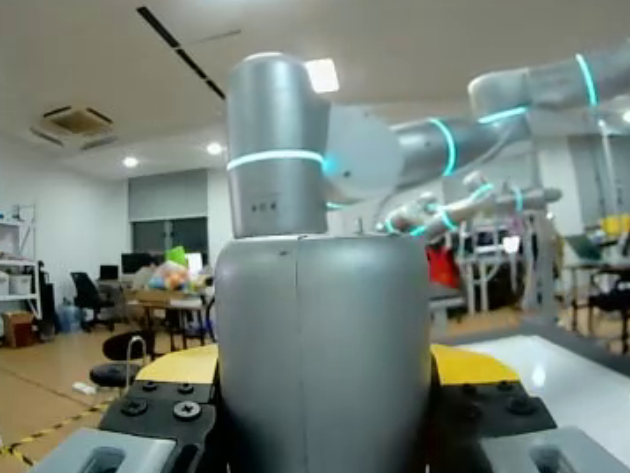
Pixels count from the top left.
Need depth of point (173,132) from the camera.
~422 centimetres
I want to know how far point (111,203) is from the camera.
~537 centimetres
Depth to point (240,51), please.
~272 centimetres
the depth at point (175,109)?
~363 centimetres
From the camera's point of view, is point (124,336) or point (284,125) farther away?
Point (124,336)
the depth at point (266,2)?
~213 centimetres
